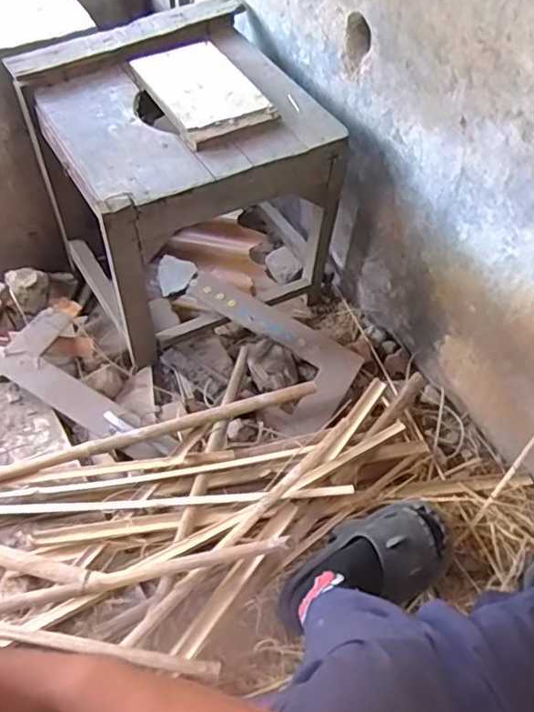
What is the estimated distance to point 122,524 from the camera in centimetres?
94.8

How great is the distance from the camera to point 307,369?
119.0 centimetres

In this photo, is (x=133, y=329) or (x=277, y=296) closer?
(x=133, y=329)

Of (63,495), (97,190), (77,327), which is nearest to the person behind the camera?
(97,190)

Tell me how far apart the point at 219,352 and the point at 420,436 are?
40.7 centimetres

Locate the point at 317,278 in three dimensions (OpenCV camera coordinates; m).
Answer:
(0.107, -0.162, 1.253)

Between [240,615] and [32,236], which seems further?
[32,236]

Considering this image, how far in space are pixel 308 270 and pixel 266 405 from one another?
329mm

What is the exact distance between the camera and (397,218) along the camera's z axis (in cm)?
105.6

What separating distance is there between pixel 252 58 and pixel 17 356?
27.15 inches

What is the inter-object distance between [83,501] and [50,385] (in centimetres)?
24.7

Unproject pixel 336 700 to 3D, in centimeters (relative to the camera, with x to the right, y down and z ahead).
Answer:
(4.8, 24.1, 42.7)

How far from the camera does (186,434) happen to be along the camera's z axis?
3.428 ft

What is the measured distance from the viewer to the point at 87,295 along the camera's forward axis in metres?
1.283

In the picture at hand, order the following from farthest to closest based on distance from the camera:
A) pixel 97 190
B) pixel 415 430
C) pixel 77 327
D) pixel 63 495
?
pixel 77 327
pixel 415 430
pixel 63 495
pixel 97 190

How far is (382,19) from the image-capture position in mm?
857

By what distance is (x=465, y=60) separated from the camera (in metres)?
0.774

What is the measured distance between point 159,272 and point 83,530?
1.996 ft

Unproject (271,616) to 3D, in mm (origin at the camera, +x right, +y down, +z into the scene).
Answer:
(7, 395, 926)

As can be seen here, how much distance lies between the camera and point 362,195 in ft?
3.653

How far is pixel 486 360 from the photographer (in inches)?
39.94

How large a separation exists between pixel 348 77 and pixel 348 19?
0.309ft
